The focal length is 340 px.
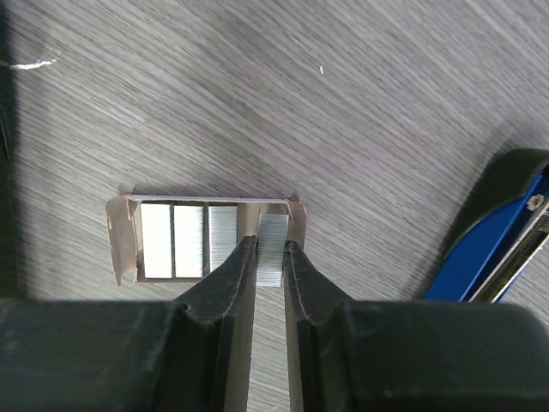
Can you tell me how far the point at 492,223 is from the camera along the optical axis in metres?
0.15

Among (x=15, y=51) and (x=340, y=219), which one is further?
(x=340, y=219)

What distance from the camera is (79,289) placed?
0.16 metres

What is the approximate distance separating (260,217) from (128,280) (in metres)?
0.07

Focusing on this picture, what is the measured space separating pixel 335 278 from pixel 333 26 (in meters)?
0.12

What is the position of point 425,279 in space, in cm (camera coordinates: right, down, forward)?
(8.1, 4.0, 18.0)

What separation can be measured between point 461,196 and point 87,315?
171 millimetres

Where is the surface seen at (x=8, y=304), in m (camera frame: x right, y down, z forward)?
(-0.027, 0.010, 0.034)

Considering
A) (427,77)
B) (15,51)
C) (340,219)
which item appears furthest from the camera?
(340,219)

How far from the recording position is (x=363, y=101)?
0.461 feet

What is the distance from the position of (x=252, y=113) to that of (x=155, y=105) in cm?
3.8

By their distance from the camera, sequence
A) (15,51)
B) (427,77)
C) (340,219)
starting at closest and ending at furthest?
(15,51)
(427,77)
(340,219)

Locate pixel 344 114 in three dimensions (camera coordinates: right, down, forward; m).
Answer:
(0.029, -0.038, 0.142)

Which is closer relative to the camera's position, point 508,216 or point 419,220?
point 508,216

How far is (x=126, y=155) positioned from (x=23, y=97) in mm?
41

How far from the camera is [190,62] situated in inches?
5.01

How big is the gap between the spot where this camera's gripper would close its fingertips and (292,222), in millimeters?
16

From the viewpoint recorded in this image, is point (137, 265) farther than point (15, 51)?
Yes

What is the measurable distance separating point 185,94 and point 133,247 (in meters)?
0.07

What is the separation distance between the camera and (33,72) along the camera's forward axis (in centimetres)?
12.2

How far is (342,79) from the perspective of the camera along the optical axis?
13.6cm

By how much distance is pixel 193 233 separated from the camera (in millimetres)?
149

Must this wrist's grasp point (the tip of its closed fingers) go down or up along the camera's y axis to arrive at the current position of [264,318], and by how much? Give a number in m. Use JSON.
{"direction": "down", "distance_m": 0.042}

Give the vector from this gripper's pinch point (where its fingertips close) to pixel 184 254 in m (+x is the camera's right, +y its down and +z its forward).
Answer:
(-0.038, 0.004, 0.002)

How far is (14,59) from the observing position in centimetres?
12.0

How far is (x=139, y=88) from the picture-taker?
12.9cm

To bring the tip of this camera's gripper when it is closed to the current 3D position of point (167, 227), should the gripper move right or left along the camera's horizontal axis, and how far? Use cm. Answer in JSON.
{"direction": "left", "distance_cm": 4.5}
